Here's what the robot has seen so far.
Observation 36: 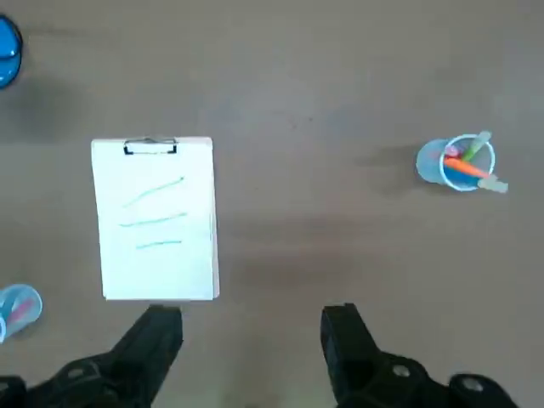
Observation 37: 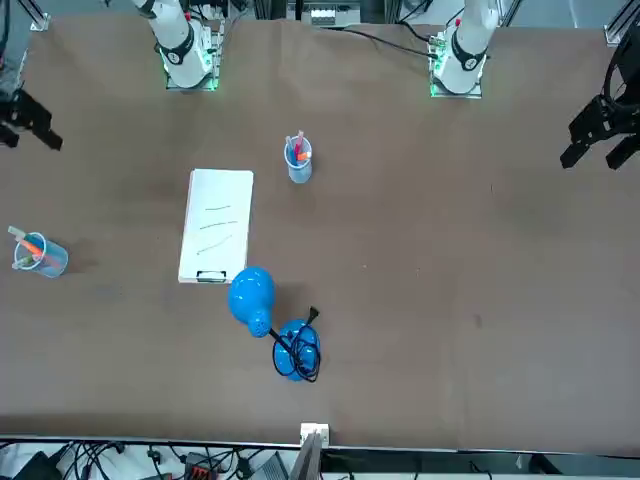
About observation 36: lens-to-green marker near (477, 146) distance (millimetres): 517
